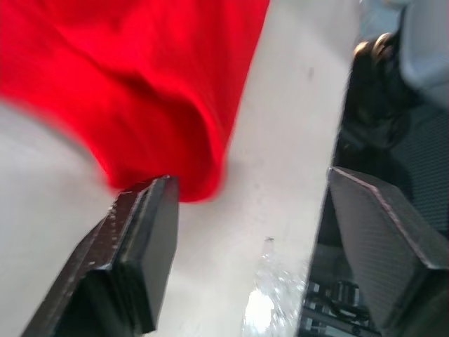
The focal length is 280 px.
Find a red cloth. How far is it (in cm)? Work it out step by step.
Location: (183, 69)
Edge pixels: (12, 100), (238, 100)
Size in pixels = 238 - 12 = 226 px
Actual size ~ 8.2 cm
Depth = focal length * actual size / size in pixels = 280 * 8.2 / 226 = 10.2 cm
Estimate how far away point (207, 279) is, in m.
0.102
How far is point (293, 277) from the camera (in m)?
0.124
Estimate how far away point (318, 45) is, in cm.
17.1
